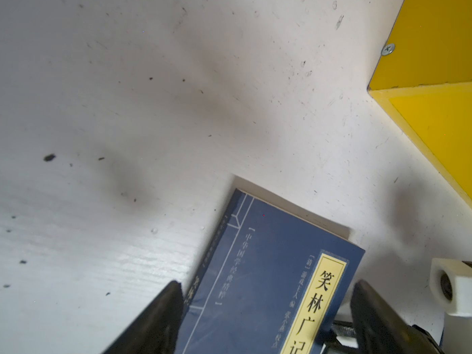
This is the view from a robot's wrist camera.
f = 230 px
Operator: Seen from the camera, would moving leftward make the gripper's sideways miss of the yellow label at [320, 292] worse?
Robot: Yes.
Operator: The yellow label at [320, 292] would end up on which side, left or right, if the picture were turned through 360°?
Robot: Right.
